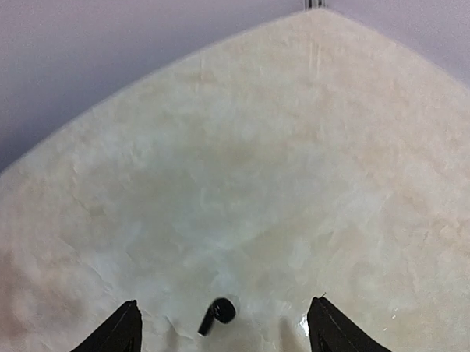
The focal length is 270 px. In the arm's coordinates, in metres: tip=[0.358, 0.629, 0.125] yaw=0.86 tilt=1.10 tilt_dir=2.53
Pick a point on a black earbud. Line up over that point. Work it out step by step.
Black earbud: pixel (221, 310)
Spot straight below the gripper: (248, 332)
Gap right in the image ≈ -0.017 m
Gap up in the image ≈ 0.015 m
Image right, in the arm's axes = (cos(yaw), sin(yaw)) = (cos(0.86), sin(0.86)) = (0.652, 0.758)
Image up, in the arm's axes = (-sin(yaw), cos(yaw)) = (-0.758, 0.652)
Move = gap right × image right + gap up × image up = -0.017 × (0.652, 0.758) + 0.015 × (-0.758, 0.652) = (-0.022, -0.003) m
Goal = tip + move = (0.358, 0.629) + (-0.022, -0.003) = (0.336, 0.626) m
Distance to move = √((-0.022)² + (-0.003)²) = 0.022 m
Lined up before the move (within 0.02 m)? 0.022 ≥ 0.02, so no
